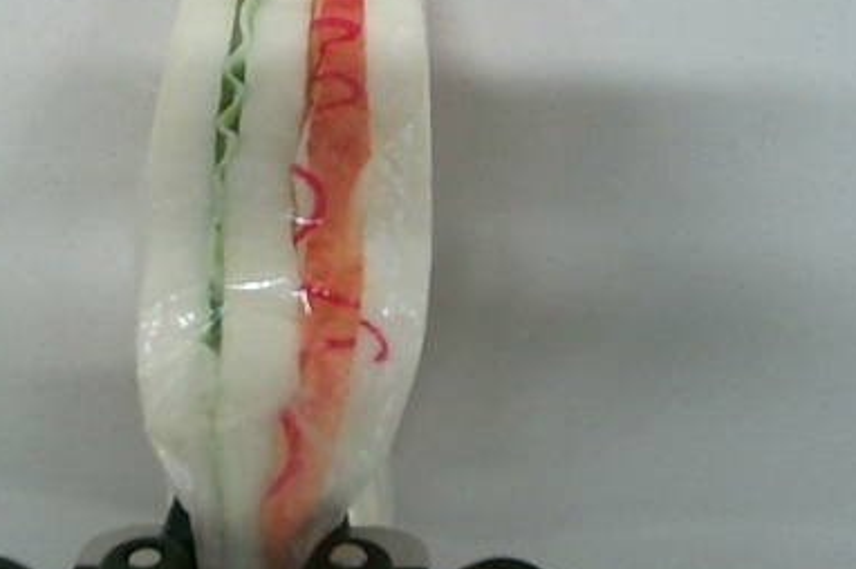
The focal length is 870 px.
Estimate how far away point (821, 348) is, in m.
0.228
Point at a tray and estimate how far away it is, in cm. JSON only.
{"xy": [738, 113], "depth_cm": 20.8}
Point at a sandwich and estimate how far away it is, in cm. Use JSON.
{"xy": [290, 267], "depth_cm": 13.4}
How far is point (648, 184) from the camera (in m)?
0.213
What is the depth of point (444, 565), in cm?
24.8
